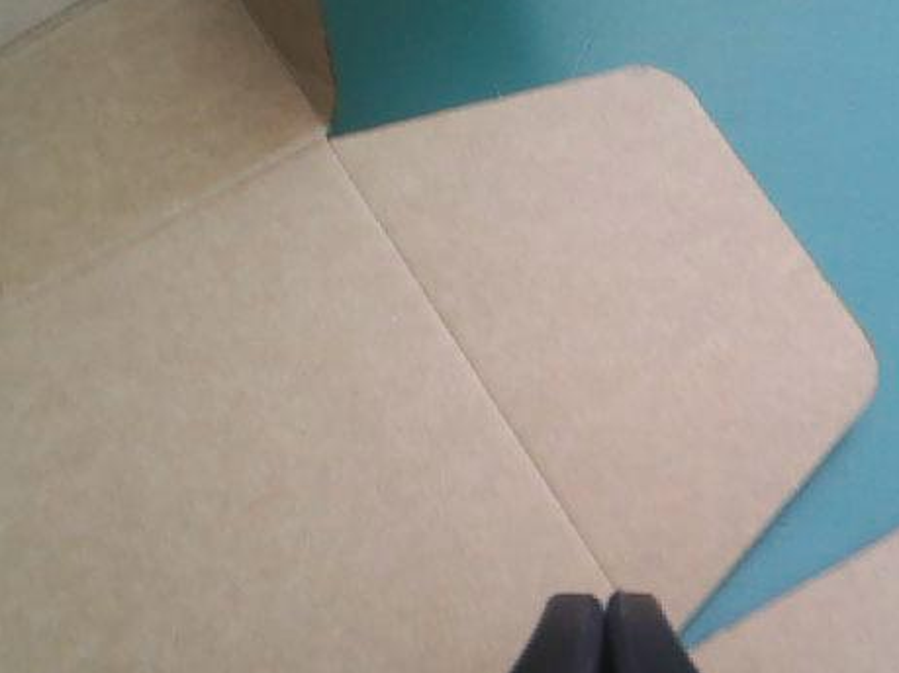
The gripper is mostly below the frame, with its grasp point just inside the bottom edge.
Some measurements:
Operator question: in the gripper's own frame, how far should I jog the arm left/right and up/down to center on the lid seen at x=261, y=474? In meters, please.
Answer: 0.092 m left and 0.037 m down.
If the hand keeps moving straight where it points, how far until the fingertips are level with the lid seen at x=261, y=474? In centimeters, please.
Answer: 13.7 cm.
